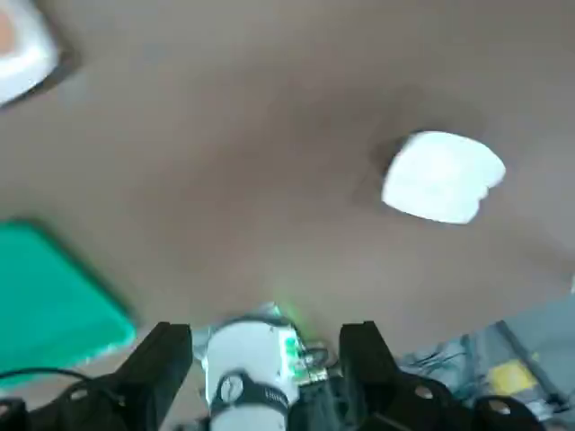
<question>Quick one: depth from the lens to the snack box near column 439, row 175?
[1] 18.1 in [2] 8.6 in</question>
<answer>[1]</answer>
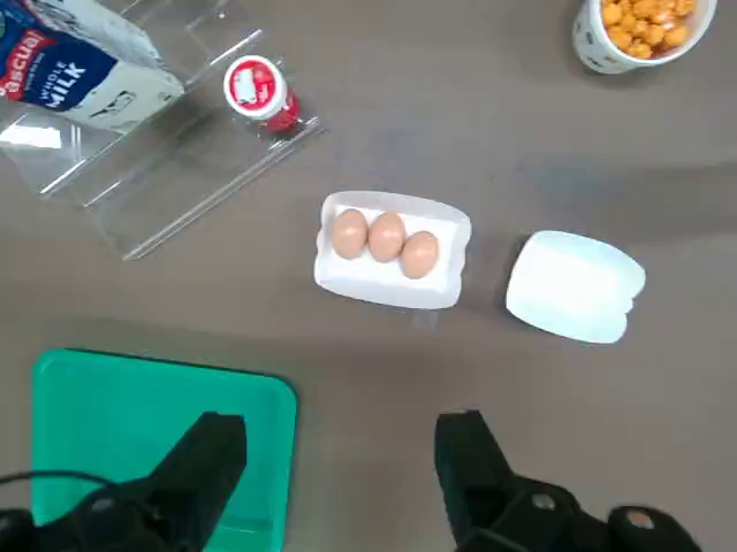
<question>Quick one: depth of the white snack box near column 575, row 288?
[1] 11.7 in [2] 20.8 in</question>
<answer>[2]</answer>
